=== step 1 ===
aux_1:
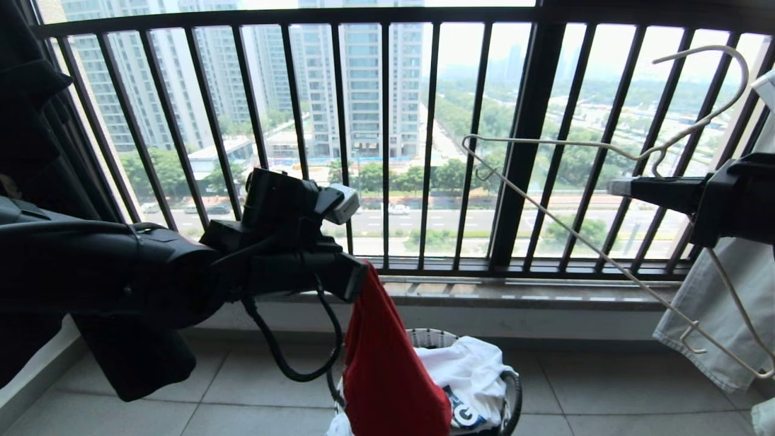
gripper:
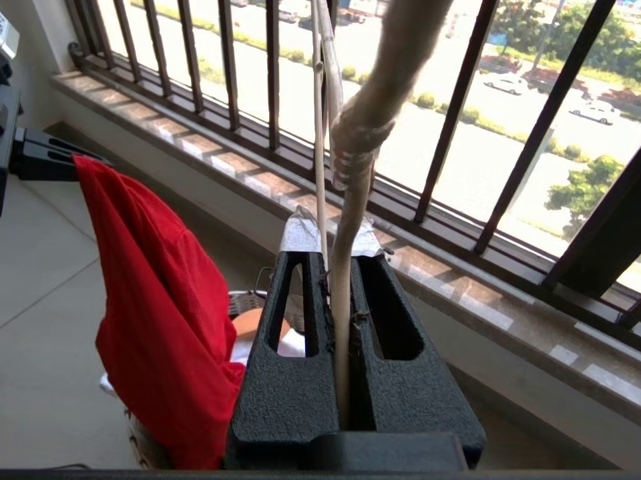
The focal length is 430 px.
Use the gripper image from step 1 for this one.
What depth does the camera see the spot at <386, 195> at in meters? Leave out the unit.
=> 0.956
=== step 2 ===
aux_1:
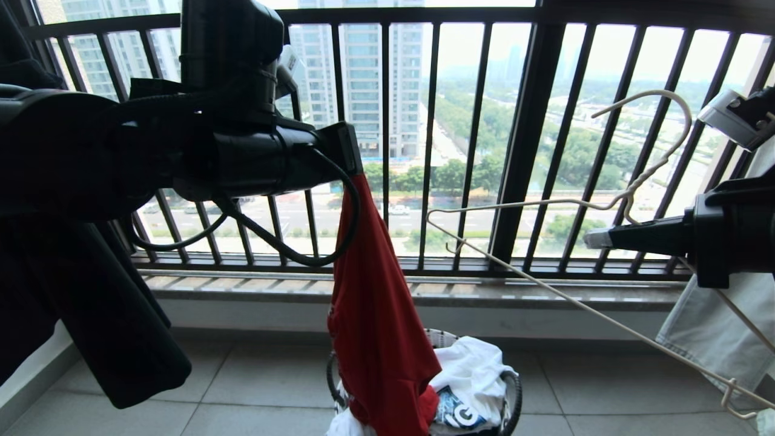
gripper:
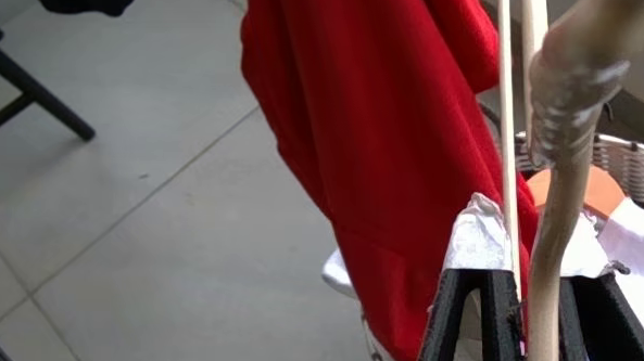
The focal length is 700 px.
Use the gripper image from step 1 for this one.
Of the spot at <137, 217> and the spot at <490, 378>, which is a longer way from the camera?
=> spot at <490, 378>
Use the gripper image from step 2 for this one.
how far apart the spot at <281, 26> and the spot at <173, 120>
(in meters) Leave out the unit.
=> 0.993
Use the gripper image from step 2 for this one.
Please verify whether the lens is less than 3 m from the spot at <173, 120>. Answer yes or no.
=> Yes.
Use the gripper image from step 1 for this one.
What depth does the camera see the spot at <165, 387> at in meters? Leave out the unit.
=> 0.486
